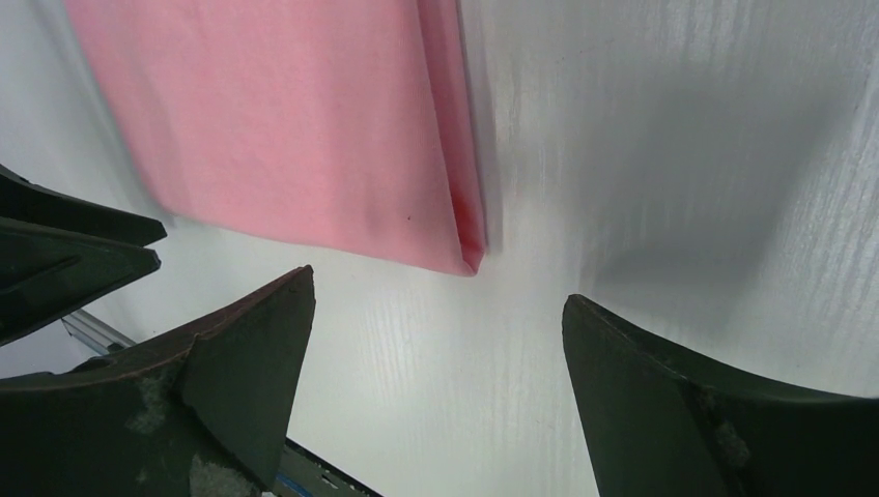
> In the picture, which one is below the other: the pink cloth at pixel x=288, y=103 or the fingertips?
The fingertips.
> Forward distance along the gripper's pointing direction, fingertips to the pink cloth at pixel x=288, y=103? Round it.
3 in.
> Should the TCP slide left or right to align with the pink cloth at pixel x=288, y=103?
Left.
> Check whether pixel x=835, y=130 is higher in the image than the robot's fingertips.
Yes.
